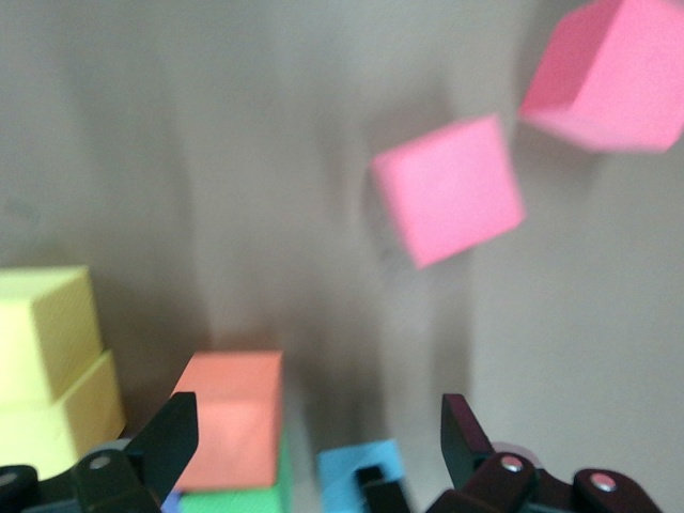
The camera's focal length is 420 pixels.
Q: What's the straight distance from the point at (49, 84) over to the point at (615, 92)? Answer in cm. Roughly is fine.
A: 31cm
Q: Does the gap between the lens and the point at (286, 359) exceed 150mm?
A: yes
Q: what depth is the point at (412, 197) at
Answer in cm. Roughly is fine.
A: 21cm
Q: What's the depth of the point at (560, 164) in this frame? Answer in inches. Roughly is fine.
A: 11in
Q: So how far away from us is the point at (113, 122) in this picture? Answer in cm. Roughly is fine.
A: 25cm
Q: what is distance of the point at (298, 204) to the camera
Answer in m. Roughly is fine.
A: 0.27m
